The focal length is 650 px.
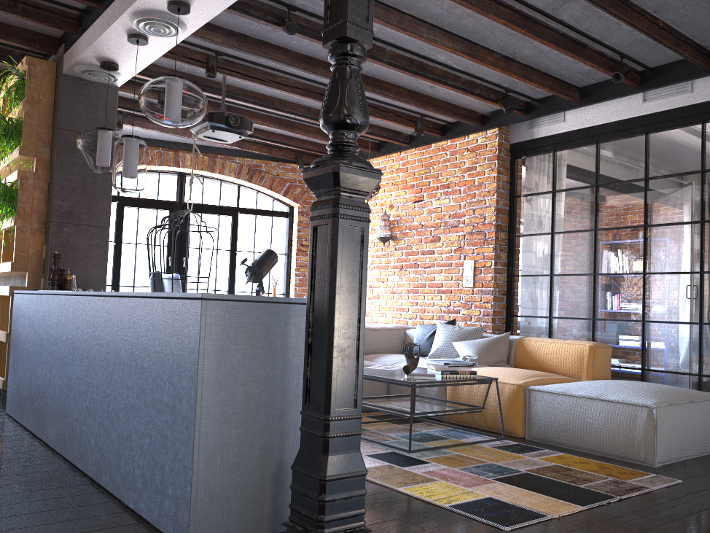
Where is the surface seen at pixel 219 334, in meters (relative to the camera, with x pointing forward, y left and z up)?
(2.13, 0.45, -0.22)

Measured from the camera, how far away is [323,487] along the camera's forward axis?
6.45 feet

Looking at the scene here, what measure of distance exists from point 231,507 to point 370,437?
202cm

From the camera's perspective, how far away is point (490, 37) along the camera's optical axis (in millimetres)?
4505

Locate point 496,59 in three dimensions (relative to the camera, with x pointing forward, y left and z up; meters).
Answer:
(4.73, -1.03, 1.50)

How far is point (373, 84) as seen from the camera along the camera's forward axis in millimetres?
5346

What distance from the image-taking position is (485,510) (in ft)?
8.65

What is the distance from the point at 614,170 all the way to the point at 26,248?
15.1 feet

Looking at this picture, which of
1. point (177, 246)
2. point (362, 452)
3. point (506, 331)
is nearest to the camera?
point (362, 452)

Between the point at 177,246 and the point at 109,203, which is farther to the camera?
the point at 177,246

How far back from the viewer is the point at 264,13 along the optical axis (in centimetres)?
411

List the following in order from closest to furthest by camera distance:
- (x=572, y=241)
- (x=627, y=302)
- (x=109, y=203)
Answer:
(x=109, y=203), (x=627, y=302), (x=572, y=241)

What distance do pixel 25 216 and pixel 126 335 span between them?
2.53 m

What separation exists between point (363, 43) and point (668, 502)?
2394mm

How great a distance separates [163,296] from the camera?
7.70 ft

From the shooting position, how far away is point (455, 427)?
4.43m

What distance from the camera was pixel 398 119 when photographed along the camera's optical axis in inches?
244

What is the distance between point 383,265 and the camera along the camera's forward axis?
726 centimetres

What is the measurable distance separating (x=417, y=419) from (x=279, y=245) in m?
41.6

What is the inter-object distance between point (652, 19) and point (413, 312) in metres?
3.63

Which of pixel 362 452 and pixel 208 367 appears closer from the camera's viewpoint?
pixel 208 367

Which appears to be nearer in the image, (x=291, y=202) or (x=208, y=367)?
(x=208, y=367)

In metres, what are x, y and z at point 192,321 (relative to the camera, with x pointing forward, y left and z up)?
(2.14, 0.54, -0.18)
